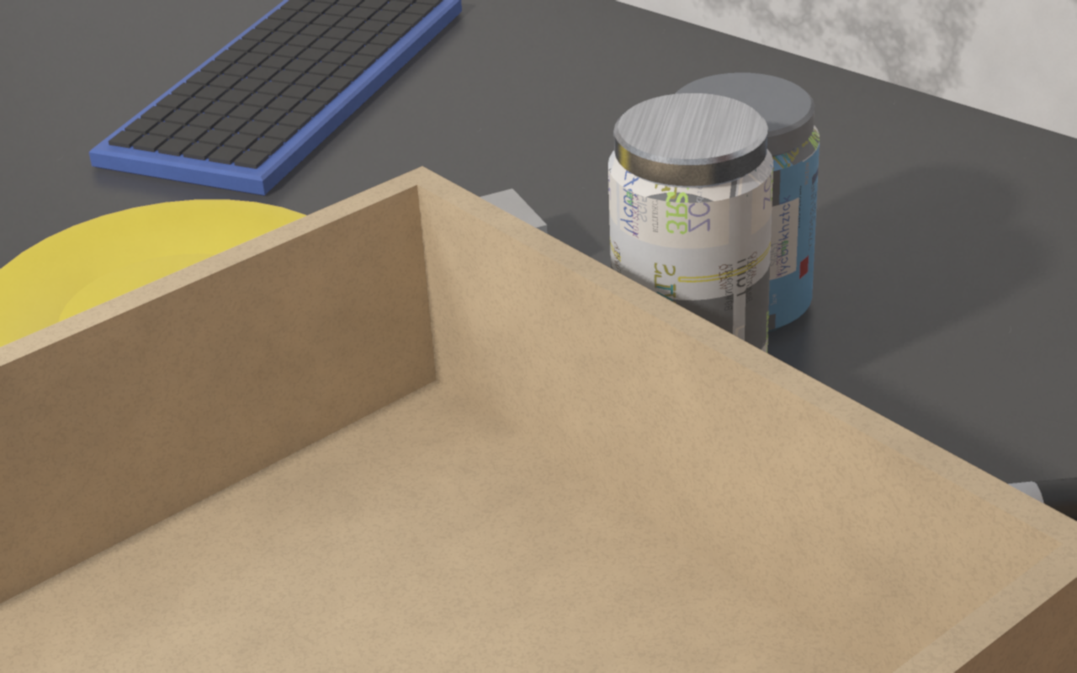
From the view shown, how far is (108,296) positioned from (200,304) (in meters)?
0.23

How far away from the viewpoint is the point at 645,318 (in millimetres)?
752

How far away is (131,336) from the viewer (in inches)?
30.60

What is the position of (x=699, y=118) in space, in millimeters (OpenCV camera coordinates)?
(76, -104, 829)

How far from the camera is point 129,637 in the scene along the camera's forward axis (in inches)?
30.16

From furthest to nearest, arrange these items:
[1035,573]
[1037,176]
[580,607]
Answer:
1. [1037,176]
2. [580,607]
3. [1035,573]

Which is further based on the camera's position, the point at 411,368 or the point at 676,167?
the point at 411,368

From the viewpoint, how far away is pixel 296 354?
0.85 m

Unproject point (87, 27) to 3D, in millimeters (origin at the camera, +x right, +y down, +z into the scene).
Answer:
(-347, -237, 1341)

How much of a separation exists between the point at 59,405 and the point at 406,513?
0.554ft

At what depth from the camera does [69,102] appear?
1231 mm

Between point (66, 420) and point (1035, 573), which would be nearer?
point (1035, 573)

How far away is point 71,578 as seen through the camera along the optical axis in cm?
80.1

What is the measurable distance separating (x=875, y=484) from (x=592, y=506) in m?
0.18

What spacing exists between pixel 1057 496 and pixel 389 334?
332 mm

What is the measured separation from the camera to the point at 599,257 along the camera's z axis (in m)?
1.02

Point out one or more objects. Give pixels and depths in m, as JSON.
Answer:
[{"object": "jar", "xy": [696, 208], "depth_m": 0.803}]

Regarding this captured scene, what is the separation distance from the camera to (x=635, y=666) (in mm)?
736
